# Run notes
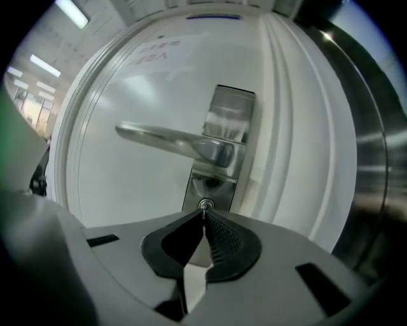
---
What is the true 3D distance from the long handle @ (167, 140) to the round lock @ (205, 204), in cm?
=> 9.6 cm.
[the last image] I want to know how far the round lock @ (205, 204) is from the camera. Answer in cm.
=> 12.6 cm.
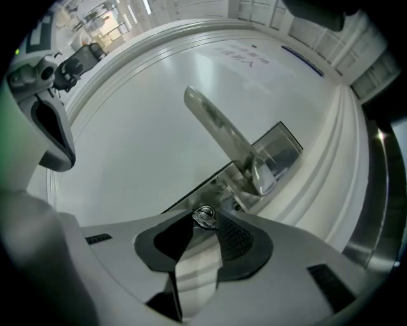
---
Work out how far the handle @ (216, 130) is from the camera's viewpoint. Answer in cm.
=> 8.8 cm.
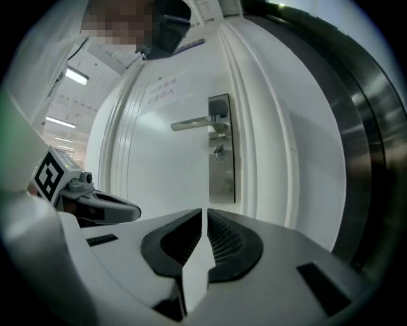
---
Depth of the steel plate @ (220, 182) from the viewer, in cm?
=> 24.1 cm.
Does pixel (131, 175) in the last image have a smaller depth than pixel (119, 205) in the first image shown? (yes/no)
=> No.
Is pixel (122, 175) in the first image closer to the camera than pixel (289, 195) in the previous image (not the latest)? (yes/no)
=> No.
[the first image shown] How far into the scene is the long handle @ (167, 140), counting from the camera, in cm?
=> 8.0 cm.
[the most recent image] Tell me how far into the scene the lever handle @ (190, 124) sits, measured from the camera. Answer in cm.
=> 23.0 cm.
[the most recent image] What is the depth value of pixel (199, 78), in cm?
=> 32.7 cm.
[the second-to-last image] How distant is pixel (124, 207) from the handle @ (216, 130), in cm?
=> 20.7 cm.
